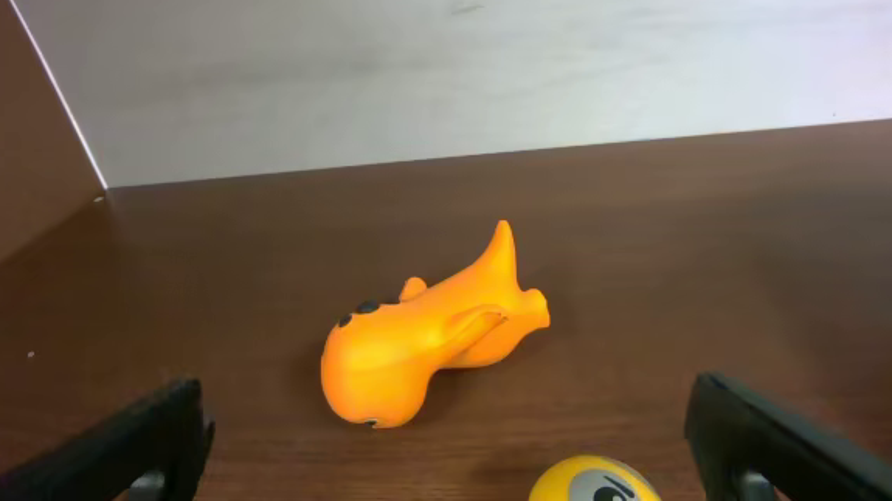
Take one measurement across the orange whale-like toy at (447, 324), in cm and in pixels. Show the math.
True size ≈ 12.8 cm
Edge pixels: (327, 397), (517, 283)
Size in pixels = √((517 - 327)² + (397 - 283)²) = 222 px
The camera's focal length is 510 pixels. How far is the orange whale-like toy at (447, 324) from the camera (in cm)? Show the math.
Distance from the camera = focal length · true size / size in pixels = 510 · 12.8 / 222 = 29.4 cm
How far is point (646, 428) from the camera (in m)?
0.273
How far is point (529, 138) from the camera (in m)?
0.615
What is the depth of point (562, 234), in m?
0.449
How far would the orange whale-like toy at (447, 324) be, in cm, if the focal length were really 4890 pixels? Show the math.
Distance from the camera = focal length · true size / size in pixels = 4890 · 12.8 / 222 = 281.9 cm
